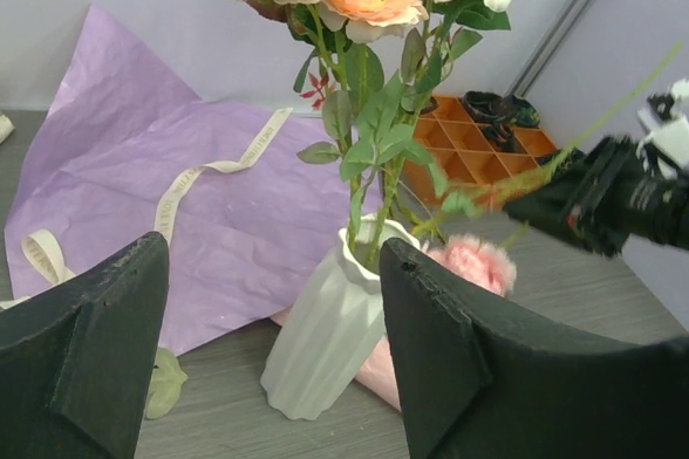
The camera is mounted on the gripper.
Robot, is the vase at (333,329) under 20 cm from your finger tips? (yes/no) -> no
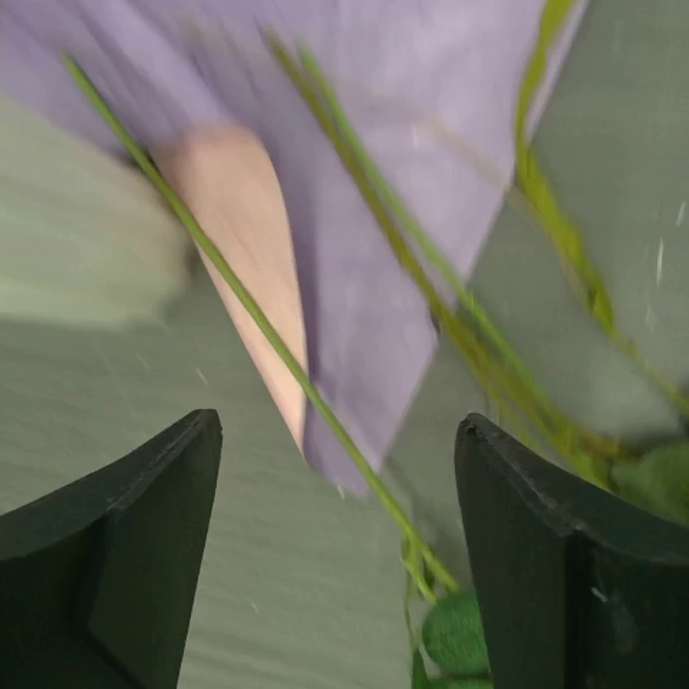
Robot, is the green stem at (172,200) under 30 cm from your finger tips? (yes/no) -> yes
